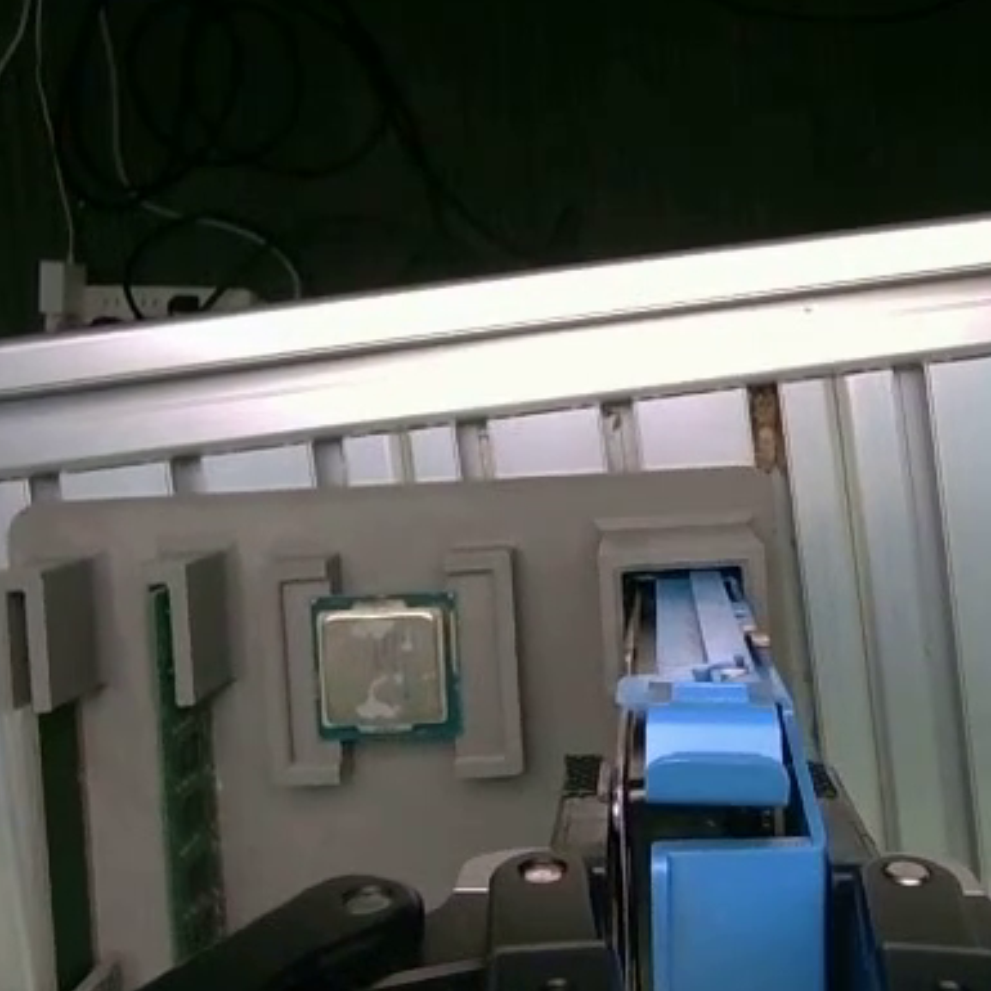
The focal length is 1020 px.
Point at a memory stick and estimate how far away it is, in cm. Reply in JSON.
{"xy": [186, 781], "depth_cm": 25.7}
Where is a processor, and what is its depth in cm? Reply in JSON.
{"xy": [384, 670], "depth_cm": 26.0}
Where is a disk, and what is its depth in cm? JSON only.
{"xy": [716, 791], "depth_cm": 12.8}
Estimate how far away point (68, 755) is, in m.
0.267
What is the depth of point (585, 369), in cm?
27.9
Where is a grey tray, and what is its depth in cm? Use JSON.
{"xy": [495, 546], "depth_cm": 27.1}
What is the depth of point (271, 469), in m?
0.279
